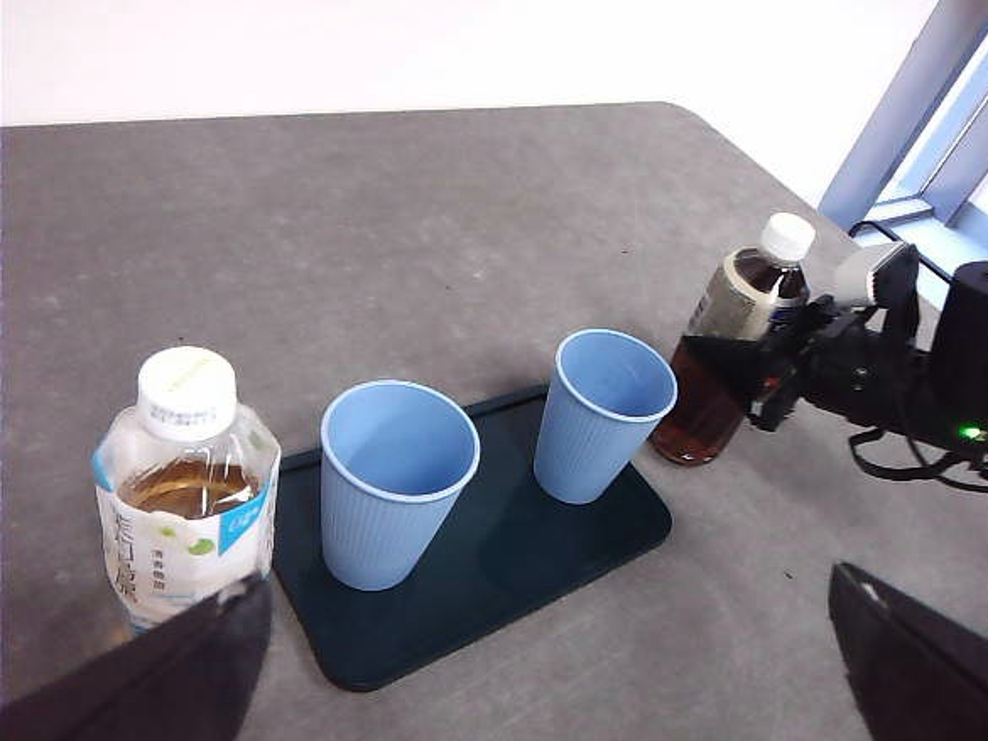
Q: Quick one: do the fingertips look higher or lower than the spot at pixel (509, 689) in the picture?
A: Higher.
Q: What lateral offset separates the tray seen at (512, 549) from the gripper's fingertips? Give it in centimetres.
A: left by 2.9
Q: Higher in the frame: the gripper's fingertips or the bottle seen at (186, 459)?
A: The bottle seen at (186, 459).
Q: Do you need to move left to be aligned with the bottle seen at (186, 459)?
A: Yep.
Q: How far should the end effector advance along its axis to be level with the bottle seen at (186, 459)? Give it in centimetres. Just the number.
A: 14.6
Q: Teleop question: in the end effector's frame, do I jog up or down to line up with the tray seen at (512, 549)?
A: down
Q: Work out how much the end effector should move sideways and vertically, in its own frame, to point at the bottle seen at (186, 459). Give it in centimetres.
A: left by 13.2, down by 4.3
